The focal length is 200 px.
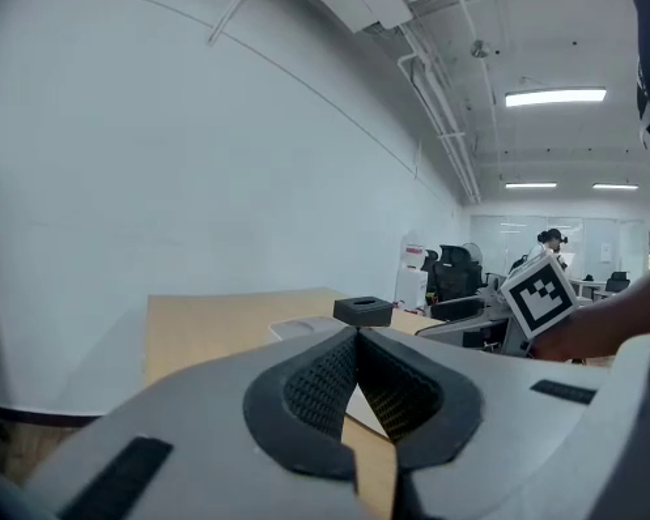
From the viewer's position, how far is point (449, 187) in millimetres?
3454

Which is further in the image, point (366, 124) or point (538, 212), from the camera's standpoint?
point (538, 212)

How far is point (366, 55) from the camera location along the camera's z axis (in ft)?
4.449

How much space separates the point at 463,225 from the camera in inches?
175.27

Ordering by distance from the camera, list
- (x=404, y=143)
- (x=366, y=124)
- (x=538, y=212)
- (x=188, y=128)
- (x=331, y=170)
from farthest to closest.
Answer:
(x=538, y=212), (x=404, y=143), (x=366, y=124), (x=331, y=170), (x=188, y=128)

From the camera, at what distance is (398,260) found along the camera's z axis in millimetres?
2215

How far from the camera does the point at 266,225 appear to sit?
109.0 cm

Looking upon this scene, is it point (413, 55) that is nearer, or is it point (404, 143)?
point (413, 55)

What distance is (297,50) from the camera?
92.9 cm

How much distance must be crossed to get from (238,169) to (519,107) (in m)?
4.068

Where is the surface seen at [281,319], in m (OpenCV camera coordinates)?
(-0.166, 0.228, 0.758)

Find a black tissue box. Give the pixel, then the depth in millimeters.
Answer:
[364,308], 678 millimeters

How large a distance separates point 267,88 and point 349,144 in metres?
0.770

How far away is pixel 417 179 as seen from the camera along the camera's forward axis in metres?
2.349

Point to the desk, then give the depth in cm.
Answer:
(196, 323), 60.0 cm

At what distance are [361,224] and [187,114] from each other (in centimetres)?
141.9

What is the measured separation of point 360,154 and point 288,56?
949 millimetres

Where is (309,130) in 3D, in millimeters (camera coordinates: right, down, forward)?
(-128, -860, 1151)

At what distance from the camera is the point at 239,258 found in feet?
3.344
